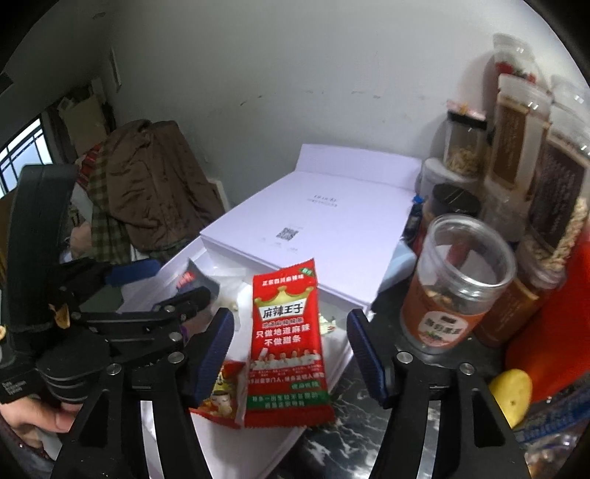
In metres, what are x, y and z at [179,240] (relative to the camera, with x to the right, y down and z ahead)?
(-0.369, -0.038, 0.683)

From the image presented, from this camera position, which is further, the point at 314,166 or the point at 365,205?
the point at 314,166

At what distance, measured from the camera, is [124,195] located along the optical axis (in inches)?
20.74

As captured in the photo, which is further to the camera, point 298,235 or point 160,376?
point 298,235

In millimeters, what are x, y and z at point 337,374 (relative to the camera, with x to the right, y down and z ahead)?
(40, 109, 178)

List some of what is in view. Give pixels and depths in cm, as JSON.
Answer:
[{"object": "dark marble counter", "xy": [350, 439], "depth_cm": 13.8}, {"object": "red snack packet", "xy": [285, 342], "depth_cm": 15.0}]

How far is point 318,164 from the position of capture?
1.259 ft

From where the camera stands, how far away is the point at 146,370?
0.215 ft

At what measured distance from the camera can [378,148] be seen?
33.5 centimetres

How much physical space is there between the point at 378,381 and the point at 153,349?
3.98 inches

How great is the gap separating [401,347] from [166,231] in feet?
2.329

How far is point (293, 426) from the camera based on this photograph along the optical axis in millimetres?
110

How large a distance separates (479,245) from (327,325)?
16.1 cm

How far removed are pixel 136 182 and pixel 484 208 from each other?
2.591ft

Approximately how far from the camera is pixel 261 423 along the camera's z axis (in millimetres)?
115

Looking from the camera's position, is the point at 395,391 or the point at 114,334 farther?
the point at 114,334

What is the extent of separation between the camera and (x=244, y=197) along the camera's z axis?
0.724 metres

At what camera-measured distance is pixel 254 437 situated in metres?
0.145
